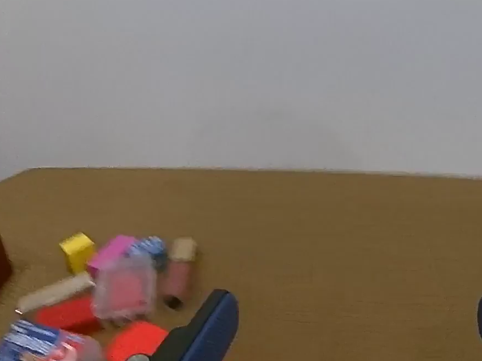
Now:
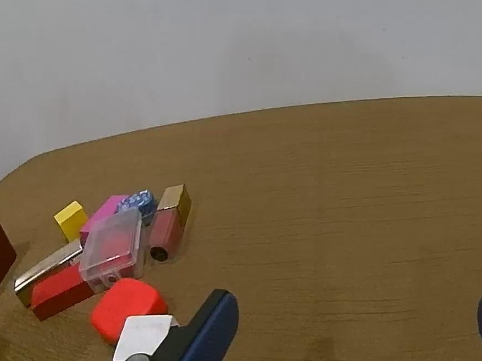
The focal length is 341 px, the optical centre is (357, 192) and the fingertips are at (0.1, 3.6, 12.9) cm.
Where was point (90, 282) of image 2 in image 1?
[102, 320]
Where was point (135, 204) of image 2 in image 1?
[146, 250]
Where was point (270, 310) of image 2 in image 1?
[271, 345]
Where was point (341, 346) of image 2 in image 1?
out of view
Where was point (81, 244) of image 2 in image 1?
[91, 280]
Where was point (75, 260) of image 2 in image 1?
[85, 294]
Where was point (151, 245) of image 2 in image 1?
[165, 293]
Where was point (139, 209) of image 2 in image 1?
[152, 256]
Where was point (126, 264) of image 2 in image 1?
[140, 309]
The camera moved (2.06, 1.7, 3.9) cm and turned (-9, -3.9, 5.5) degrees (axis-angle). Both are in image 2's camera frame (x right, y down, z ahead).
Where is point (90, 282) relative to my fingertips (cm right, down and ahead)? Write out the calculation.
Match in image 1: (102, 320)
Lens distortion: too large to triangulate
Depth by eye ≈ 18.9 cm
Right of the camera ≈ -19.9 cm
Down from the camera ≈ 6.7 cm
From the fingertips = (right, down, depth) - fingertips = (-19.9, 6.7, 18.9) - (0.1, 3.6, 12.9) = (-20.0, 3.1, 6.0) cm
If I closed now, would that point be between the fingertips? no
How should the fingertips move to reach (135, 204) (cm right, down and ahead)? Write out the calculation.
Match in image 1: (146, 250)
Lens distortion: too large to triangulate
Depth by eye ≈ 25.7 cm
Right of the camera ≈ -19.8 cm
Down from the camera ≈ 1.1 cm
From the fingertips = (right, down, depth) - fingertips = (-19.8, 1.1, 25.7) - (0.1, 3.6, 12.9) = (-19.9, -2.5, 12.8) cm
If I closed now, would that point be between the fingertips? no
